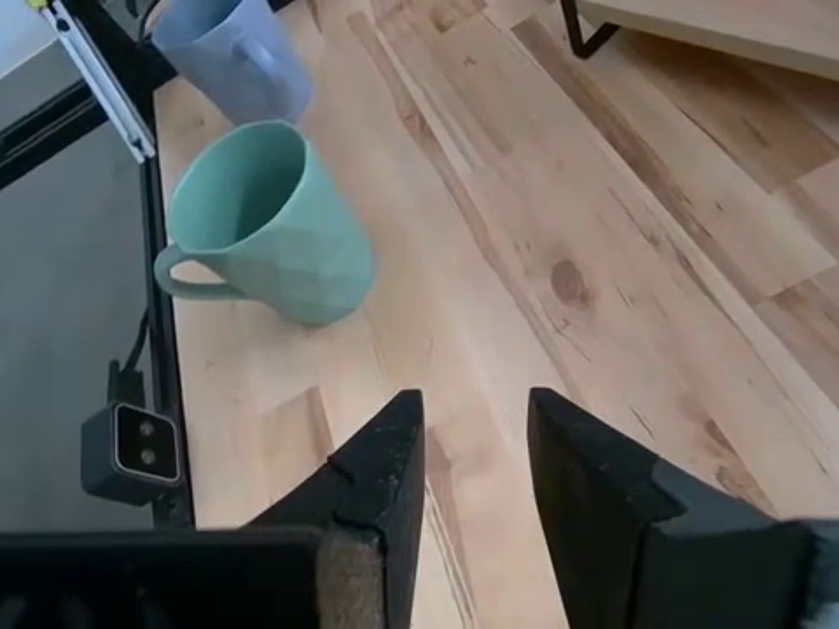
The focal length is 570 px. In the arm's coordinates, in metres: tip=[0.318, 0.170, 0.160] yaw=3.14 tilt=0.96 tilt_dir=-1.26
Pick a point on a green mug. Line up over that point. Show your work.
Green mug: at (259, 191)
Where the gripper would land: (609, 545)
Offset right in the picture ≈ -0.161 m
Offset up in the picture ≈ 0.199 m
Picture right, in the arm's axes = (cos(yaw), sin(yaw)) = (cos(3.14), sin(3.14)) = (-1.000, 0.002)
Picture up, in the arm's axes = (-sin(yaw), cos(yaw)) = (-0.002, -1.000)
Move = offset right × picture right + offset up × picture up = -0.161 × (-1.000, 0.002) + 0.199 × (-0.002, -1.000) = (0.161, -0.199) m
New position = tip + move = (0.318, 0.170) + (0.161, -0.199) = (0.479, -0.029) m
Length of the move = √(0.161² + (-0.199)²) = 0.256 m
Lined up to begin with (within 0.02 m)? 0.256 ≥ 0.02, so no
